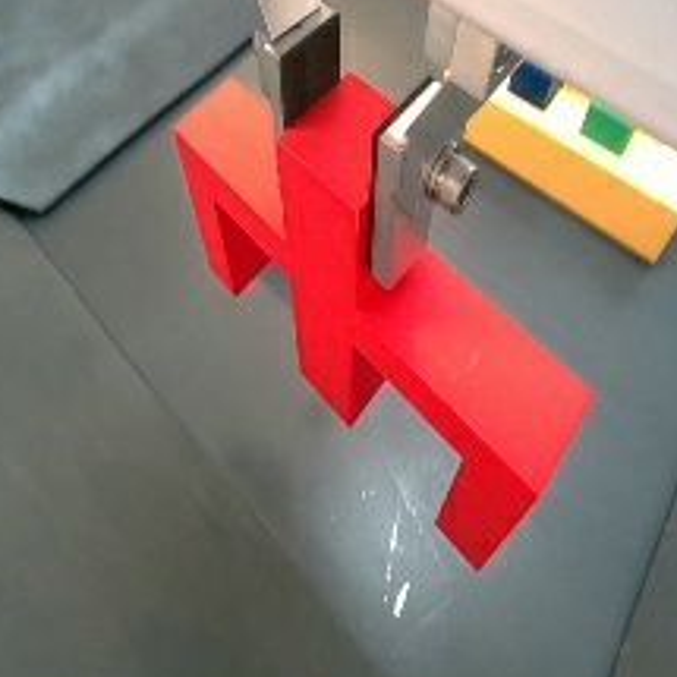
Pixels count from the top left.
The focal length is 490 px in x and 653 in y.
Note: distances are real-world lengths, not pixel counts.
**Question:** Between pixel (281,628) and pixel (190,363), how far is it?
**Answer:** approximately 7.3 in

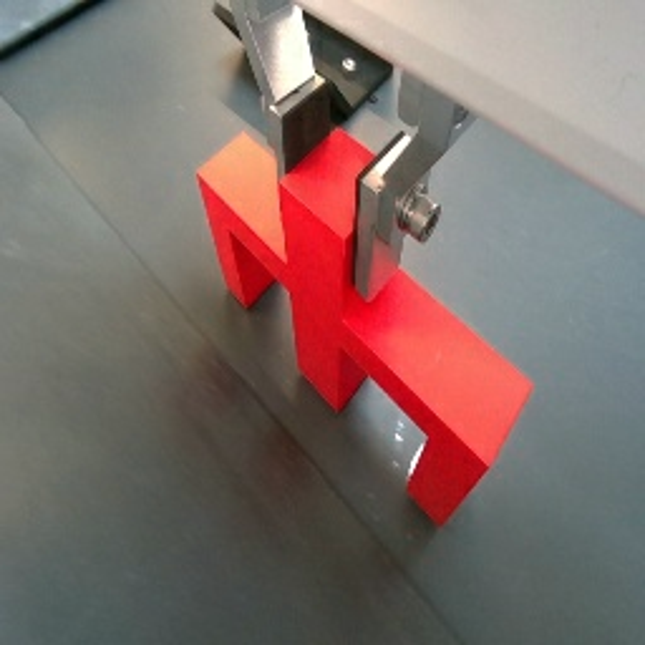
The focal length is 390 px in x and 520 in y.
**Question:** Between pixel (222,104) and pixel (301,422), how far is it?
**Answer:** approximately 8.4 in

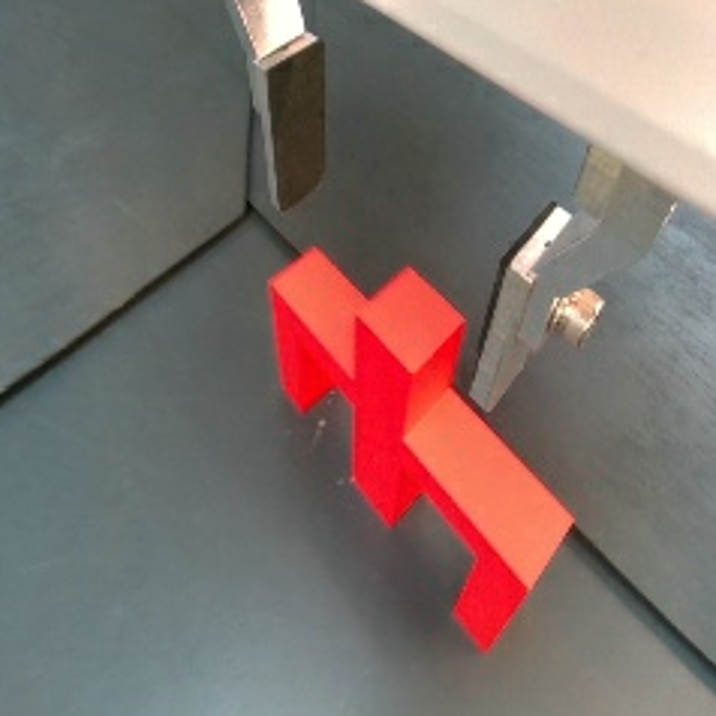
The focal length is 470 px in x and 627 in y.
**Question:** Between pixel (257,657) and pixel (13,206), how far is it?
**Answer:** approximately 9.4 in

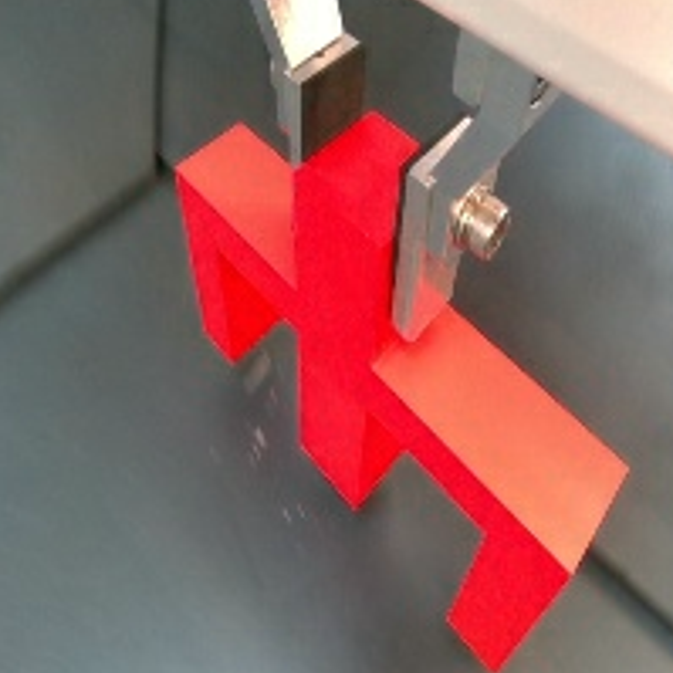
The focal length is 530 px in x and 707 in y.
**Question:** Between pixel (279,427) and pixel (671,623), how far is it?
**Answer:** approximately 6.5 in

